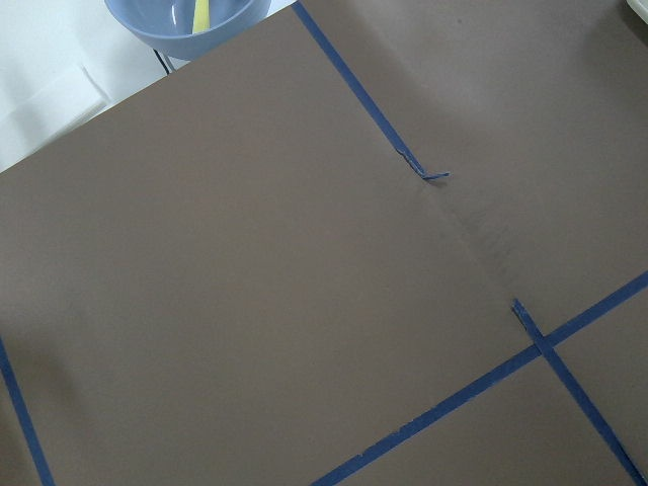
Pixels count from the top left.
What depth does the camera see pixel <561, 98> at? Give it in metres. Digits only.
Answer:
0.418
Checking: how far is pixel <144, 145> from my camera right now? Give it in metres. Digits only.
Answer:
0.452
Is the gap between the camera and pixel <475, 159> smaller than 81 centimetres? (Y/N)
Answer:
Y
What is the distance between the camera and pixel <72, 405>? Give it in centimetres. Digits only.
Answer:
39.7
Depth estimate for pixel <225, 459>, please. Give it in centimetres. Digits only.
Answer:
37.4
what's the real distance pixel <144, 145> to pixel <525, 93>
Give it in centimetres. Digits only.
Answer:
35.7
